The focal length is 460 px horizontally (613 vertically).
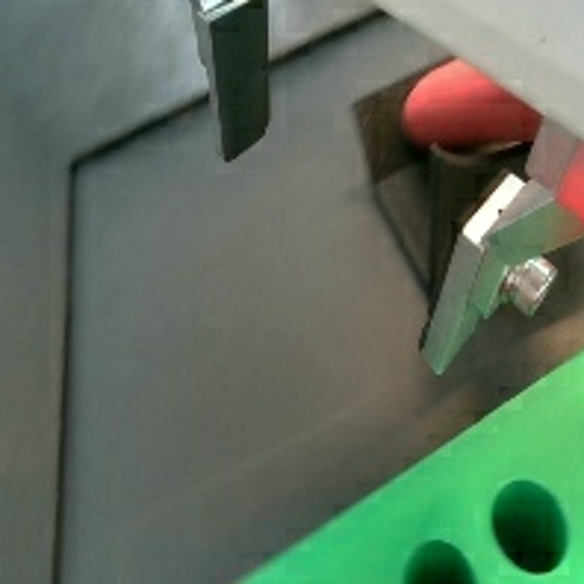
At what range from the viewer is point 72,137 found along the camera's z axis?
38.2cm

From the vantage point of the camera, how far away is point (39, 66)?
37.6 centimetres

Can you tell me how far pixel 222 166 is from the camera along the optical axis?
13.65 inches

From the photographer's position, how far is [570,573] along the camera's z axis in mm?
129

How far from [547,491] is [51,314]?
27.7 centimetres

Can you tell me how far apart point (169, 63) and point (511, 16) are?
0.361 meters

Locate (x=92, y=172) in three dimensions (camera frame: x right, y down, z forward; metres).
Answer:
(-0.162, -0.073, 0.380)

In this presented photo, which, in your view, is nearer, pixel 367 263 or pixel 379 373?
pixel 379 373

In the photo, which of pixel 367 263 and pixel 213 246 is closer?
pixel 367 263

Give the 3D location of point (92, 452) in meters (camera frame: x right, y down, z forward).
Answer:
(-0.107, 0.065, 0.247)

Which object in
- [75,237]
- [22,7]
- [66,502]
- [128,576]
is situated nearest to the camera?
[128,576]

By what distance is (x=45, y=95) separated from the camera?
14.88 inches

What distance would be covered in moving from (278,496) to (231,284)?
0.358 feet

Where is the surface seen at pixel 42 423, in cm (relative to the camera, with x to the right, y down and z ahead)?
(-13.4, 5.3, 24.7)

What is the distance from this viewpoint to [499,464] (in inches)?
5.85

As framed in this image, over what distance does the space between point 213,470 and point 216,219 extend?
0.456 feet

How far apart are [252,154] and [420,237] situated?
142 mm

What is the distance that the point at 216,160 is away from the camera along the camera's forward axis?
352 millimetres

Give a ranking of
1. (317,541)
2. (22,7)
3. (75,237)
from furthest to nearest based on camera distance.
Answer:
1. (22,7)
2. (75,237)
3. (317,541)

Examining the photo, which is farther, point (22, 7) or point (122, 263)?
point (22, 7)

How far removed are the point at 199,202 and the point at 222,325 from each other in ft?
0.300

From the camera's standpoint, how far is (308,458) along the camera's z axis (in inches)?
8.61

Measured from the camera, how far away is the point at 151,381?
26.2cm
